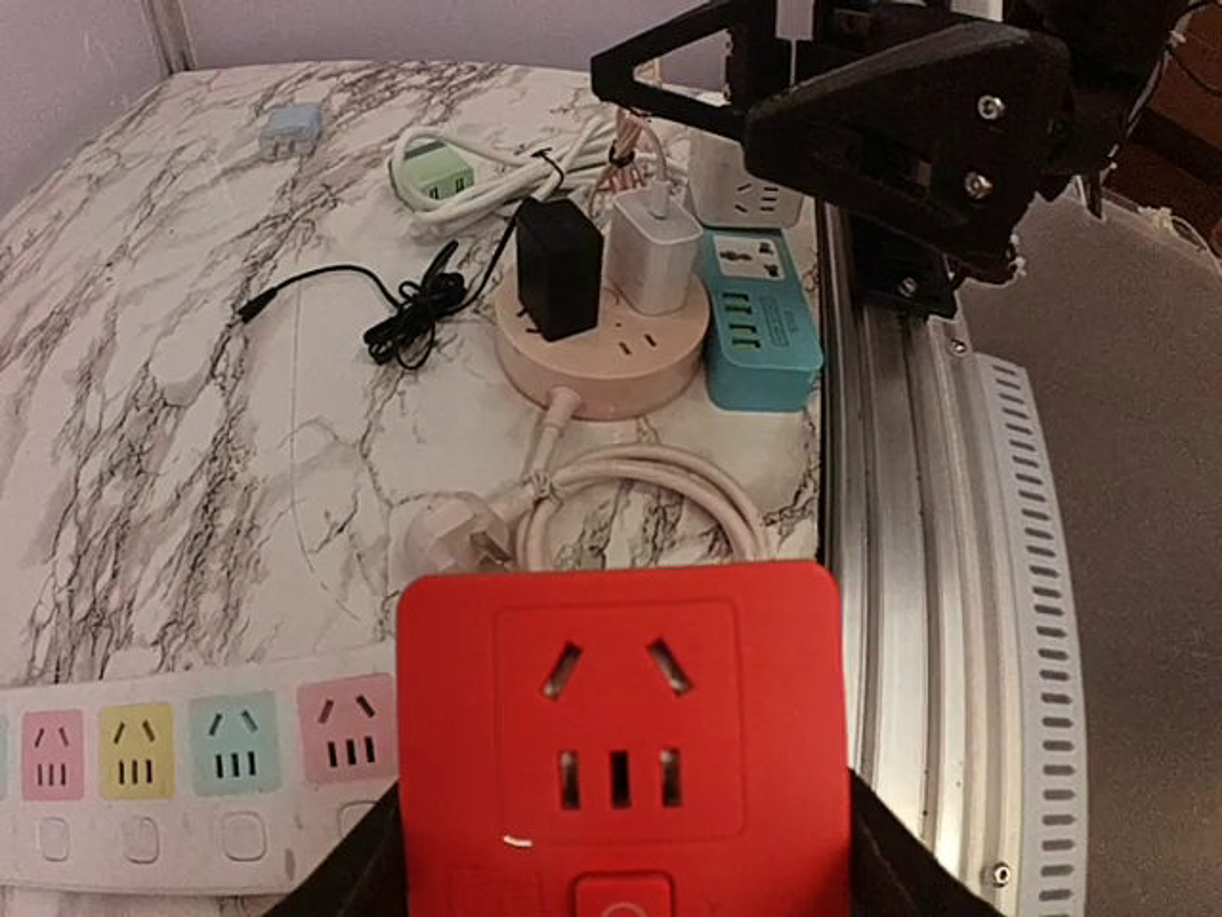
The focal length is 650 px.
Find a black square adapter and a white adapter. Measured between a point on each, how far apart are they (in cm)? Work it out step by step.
Black square adapter: at (558, 237), depth ≈ 24.0 cm
White adapter: at (655, 234), depth ≈ 25.6 cm
Offset in the image plane ≈ 3.9 cm
Depth offset = 25.6 - 24.0 = 1.6 cm
Total distance = √(offset in the image plane² + depth offset²) = √(3.9² + 1.6²) = 4.2 cm
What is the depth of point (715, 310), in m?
0.293
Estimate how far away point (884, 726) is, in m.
0.222
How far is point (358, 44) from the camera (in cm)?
53.3
